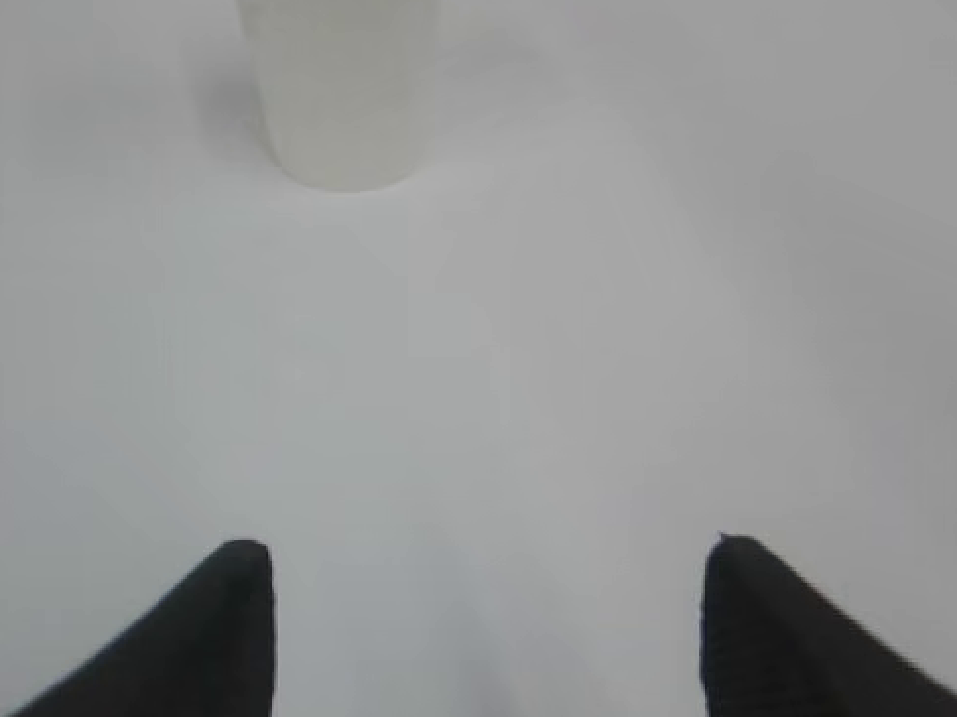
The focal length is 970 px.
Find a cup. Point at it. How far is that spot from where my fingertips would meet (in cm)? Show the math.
Where the fingertips would meet: at (489, 611), depth: about 12.0 cm
Cup: at (337, 44), depth: about 27.3 cm
Forward = object depth - fingertip depth = 27.3 - 12.0 = 15.3 cm
Right of the fingertips: about -4.0 cm
Down from the fingertips: about -11.9 cm
Distance = sqrt(forward^2 + right^2 + down^2) = sqrt(15.3^2 + (-4.0)^2 + (-11.9)^2) = 19.8 cm
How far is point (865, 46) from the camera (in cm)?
39.2
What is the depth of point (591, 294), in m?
0.284
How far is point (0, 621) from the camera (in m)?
0.205
